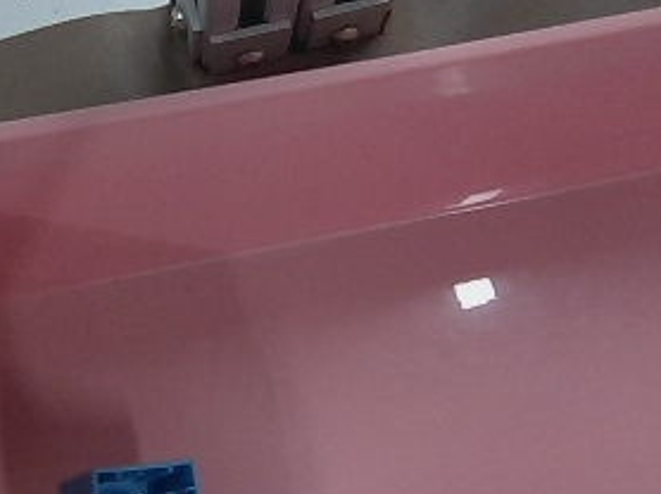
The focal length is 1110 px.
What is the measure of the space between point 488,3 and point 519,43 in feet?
0.41

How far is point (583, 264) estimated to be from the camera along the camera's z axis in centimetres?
35.8

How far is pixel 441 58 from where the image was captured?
10.25 inches

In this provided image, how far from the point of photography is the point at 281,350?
0.34 metres

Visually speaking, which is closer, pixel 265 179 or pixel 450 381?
pixel 265 179

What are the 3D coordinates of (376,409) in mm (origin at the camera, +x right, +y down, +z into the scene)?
(14, 48, 334)

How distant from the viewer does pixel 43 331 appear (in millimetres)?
328

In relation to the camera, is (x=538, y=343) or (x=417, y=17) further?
(x=417, y=17)

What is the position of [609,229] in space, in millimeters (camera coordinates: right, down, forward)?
(89, -6, 363)

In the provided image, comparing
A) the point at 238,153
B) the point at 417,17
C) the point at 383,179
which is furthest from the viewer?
the point at 417,17

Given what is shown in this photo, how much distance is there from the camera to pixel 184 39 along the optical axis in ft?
1.19

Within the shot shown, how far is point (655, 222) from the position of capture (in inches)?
14.38

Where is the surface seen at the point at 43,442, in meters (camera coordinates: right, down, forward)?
(-0.083, 0.057, 0.318)

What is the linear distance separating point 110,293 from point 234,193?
0.200 feet

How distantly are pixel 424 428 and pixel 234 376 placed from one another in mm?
59

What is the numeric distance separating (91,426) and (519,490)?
0.13 metres

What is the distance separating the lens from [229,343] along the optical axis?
33.4 centimetres

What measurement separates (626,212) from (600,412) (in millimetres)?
67

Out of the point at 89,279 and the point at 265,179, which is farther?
the point at 89,279

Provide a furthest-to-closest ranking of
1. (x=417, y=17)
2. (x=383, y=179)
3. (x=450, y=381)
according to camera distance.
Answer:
(x=417, y=17), (x=450, y=381), (x=383, y=179)

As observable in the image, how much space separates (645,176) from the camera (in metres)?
0.37

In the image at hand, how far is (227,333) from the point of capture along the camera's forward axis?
1.099 ft

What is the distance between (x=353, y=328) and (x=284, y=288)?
0.02 metres
